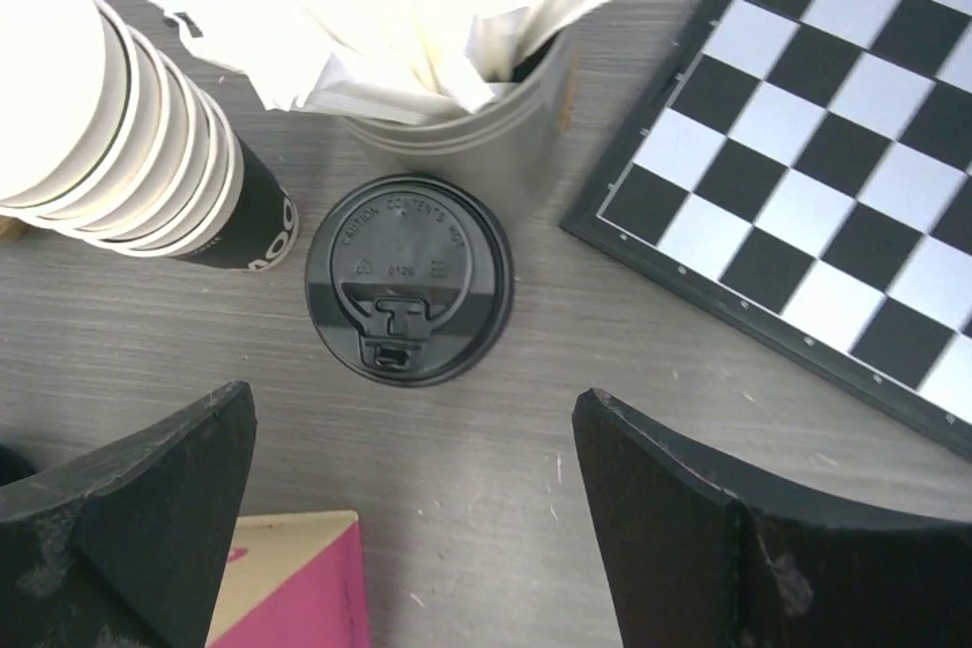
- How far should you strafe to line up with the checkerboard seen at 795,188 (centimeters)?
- right 19.8 centimeters
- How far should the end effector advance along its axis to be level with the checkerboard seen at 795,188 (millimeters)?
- 169 millimeters
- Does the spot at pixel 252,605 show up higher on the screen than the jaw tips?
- no
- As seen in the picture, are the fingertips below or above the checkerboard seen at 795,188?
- below
